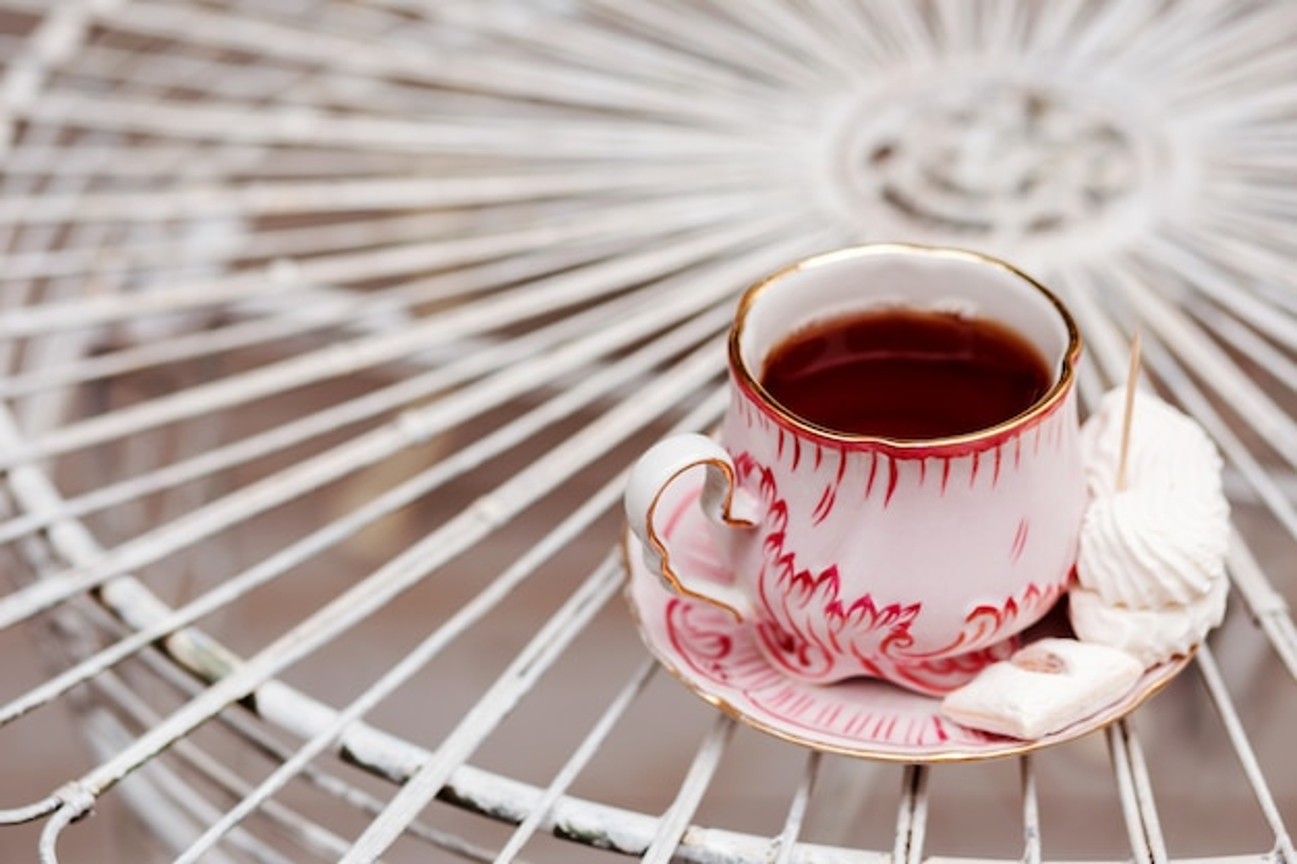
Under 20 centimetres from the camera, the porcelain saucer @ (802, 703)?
no

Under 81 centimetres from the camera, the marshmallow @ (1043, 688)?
yes

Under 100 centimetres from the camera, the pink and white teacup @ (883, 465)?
yes

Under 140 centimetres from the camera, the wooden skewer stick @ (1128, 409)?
yes

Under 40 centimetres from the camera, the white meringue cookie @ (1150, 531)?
no

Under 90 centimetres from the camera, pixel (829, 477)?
yes

